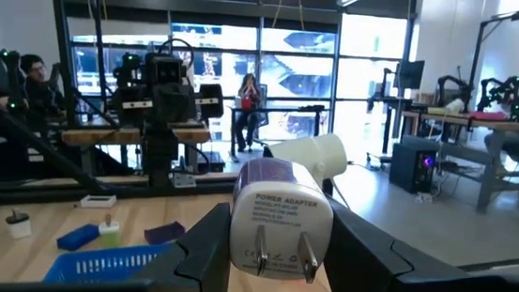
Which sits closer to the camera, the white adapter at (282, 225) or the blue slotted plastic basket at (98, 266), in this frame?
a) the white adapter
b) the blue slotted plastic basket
a
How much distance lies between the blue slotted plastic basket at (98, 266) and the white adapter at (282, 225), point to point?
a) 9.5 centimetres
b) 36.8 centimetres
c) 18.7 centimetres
b
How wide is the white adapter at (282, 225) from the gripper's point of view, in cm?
2.9 centimetres
